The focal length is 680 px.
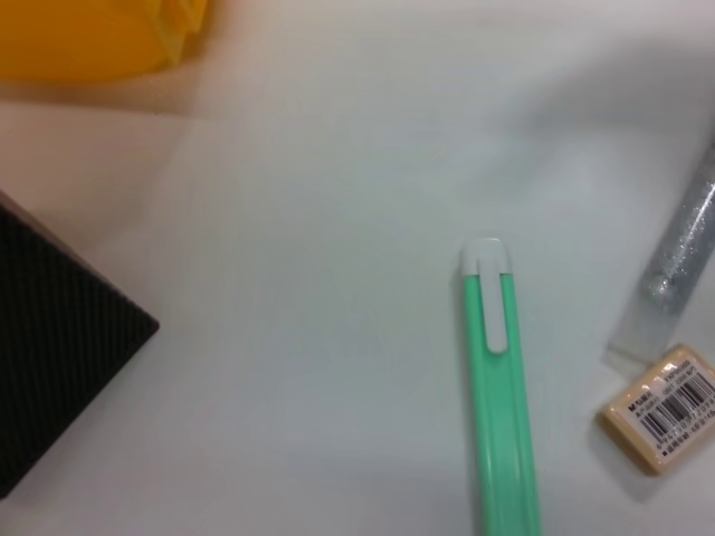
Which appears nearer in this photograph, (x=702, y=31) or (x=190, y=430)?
(x=190, y=430)

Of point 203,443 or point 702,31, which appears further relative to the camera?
point 702,31

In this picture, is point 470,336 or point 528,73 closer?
point 470,336

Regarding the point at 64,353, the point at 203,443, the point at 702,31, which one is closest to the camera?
the point at 64,353

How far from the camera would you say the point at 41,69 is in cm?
25.0

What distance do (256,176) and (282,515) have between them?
0.376ft

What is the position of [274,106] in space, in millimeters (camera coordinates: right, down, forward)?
(-28, -61, 254)

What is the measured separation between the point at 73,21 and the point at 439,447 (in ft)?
0.572

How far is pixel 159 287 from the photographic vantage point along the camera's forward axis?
0.761 ft

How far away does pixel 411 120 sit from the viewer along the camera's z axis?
0.245 m

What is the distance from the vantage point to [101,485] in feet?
0.688

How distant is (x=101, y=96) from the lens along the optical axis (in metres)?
0.264

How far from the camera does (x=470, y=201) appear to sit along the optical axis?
0.757ft

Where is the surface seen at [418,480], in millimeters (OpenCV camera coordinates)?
(20, 61, 200)

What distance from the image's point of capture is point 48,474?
212 mm

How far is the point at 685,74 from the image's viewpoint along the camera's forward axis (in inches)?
9.43

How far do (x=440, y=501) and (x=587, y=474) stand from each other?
42 millimetres

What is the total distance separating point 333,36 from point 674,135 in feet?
0.419

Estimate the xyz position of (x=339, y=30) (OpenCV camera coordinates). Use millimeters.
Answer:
(-4, -92, 263)

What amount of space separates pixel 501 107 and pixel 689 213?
0.072 meters

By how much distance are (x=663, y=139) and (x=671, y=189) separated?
0.019 m

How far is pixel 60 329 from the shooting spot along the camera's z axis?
176 millimetres

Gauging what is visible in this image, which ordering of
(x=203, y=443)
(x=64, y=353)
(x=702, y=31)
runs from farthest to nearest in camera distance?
1. (x=702, y=31)
2. (x=203, y=443)
3. (x=64, y=353)
